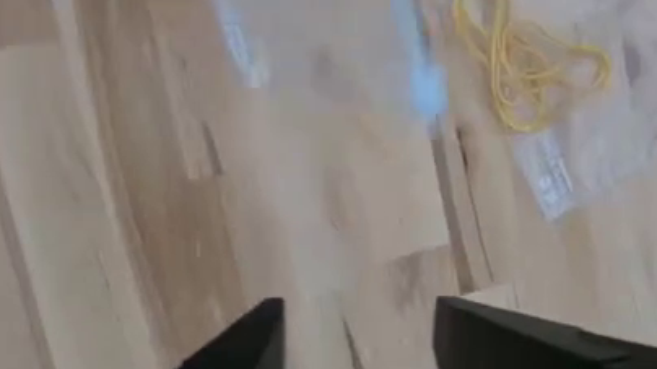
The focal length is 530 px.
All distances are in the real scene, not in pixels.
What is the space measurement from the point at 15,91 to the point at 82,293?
104 mm

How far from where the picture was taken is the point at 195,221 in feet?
0.891

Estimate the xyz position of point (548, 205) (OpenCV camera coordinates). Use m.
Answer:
(0.130, 0.013, 0.315)

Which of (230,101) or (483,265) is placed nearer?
(230,101)

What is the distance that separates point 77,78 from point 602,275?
317 mm

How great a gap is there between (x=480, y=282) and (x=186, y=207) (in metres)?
0.172

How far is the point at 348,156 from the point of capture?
0.951 ft

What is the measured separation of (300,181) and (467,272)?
111 millimetres

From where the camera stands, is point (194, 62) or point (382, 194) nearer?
point (194, 62)

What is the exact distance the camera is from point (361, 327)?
0.951 ft

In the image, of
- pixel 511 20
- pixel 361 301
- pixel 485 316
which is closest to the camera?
pixel 485 316

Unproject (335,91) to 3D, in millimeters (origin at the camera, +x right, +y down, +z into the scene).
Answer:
(4, -49, 289)

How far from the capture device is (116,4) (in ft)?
0.870

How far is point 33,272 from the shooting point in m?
0.254

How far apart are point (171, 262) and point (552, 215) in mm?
220

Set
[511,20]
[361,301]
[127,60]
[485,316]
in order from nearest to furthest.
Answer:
[485,316], [127,60], [361,301], [511,20]

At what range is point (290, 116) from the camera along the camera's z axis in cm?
28.3

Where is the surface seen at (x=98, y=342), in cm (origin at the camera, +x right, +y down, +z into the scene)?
(-11.8, 8.1, 25.9)

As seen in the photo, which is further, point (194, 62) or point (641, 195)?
point (641, 195)

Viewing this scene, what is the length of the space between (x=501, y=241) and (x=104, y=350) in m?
0.227

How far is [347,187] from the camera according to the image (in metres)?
0.289

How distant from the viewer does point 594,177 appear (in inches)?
12.67

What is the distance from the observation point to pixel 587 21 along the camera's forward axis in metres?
0.322
